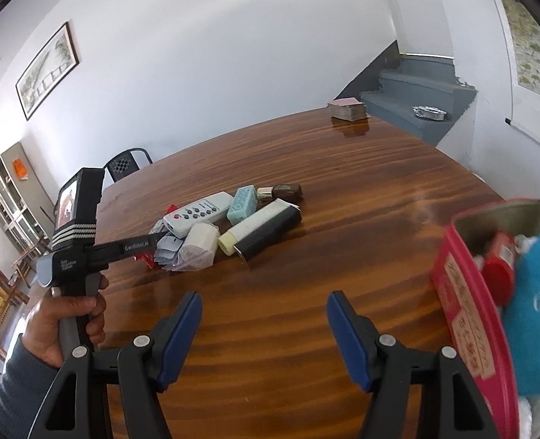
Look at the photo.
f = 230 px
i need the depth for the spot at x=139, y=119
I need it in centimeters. ~162.2 cm
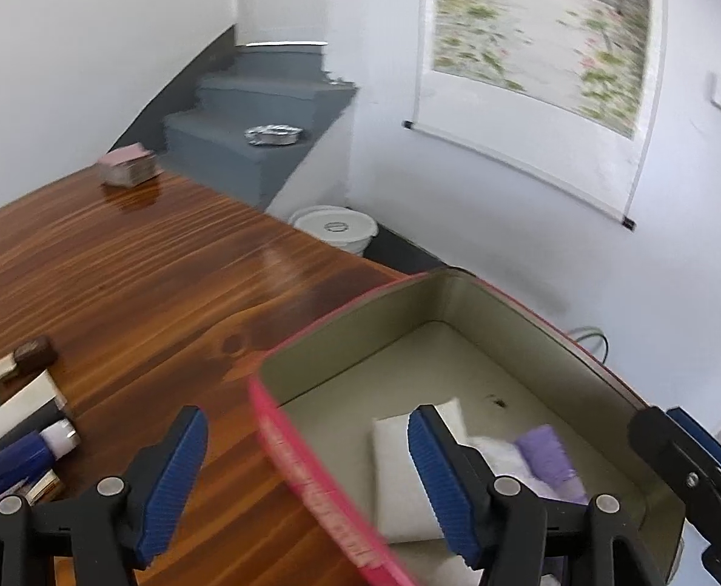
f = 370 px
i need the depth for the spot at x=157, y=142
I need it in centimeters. ~165.2 cm
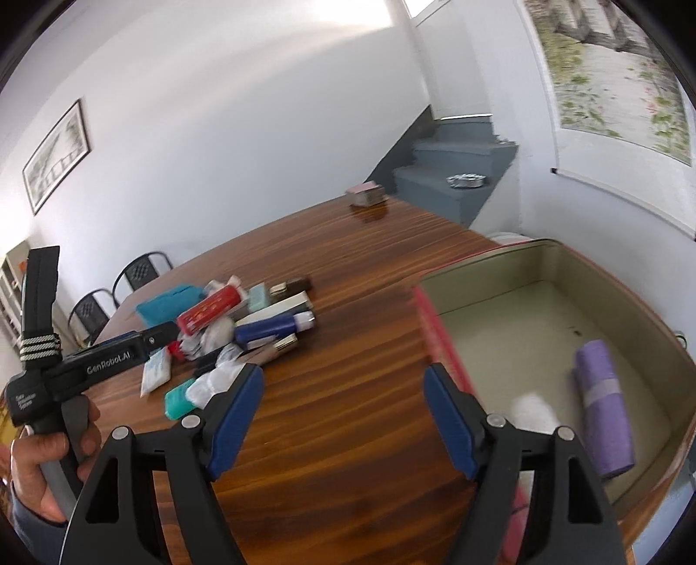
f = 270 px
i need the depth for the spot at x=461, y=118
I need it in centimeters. ~142.0 cm
